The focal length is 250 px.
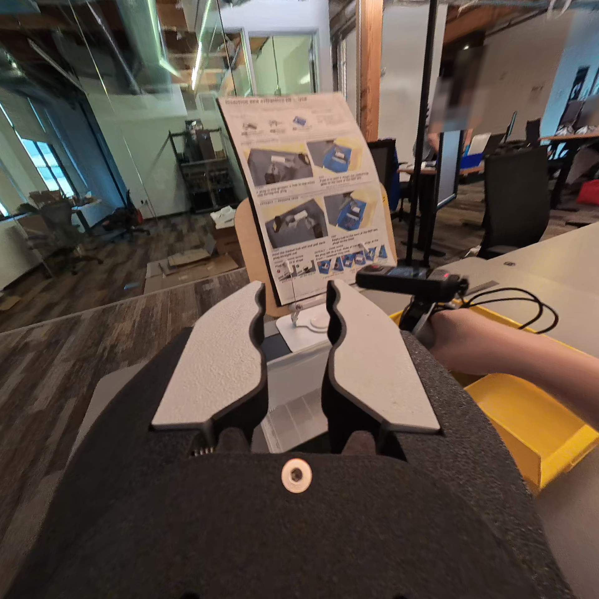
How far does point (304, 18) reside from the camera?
10.332 feet

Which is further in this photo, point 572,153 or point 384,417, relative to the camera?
point 572,153

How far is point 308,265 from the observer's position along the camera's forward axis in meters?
0.517

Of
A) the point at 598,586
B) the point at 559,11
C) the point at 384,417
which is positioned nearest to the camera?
the point at 384,417

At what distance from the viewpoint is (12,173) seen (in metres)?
4.177

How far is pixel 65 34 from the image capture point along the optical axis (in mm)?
4027

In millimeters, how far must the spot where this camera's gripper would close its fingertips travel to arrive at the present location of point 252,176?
407

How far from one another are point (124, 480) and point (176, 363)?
1.23 inches

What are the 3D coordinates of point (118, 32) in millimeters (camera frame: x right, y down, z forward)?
(-2796, -4126, 3880)

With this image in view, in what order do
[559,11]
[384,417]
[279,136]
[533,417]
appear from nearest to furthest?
[384,417], [533,417], [279,136], [559,11]

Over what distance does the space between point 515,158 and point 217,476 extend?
1770 millimetres

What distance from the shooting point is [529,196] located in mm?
1309

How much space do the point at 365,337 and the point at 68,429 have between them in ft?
6.236

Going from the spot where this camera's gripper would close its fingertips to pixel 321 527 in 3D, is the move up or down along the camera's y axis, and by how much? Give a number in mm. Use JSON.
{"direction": "down", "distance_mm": 47}

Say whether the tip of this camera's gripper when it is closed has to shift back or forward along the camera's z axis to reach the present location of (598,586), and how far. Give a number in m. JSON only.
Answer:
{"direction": "forward", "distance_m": 0.110}

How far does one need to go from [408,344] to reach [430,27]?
2.316 meters

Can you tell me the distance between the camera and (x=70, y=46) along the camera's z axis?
422.1 centimetres

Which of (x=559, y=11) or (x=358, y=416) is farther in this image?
(x=559, y=11)

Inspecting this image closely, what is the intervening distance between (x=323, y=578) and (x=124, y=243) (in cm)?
590.9

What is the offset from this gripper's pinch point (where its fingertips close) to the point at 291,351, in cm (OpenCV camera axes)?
(-1.7, 13.2, 45.2)

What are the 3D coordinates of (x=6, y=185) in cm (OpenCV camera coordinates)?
(-462.2, -179.3, 396.3)

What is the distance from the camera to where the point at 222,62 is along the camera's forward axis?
12.450 feet

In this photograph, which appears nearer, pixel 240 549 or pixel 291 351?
pixel 240 549

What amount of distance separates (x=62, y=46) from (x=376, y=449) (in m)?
7.058

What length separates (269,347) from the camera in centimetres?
62.1

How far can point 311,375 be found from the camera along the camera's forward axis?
0.483 m

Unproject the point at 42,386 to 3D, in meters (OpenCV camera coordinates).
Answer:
(-1.694, 0.571, 1.659)
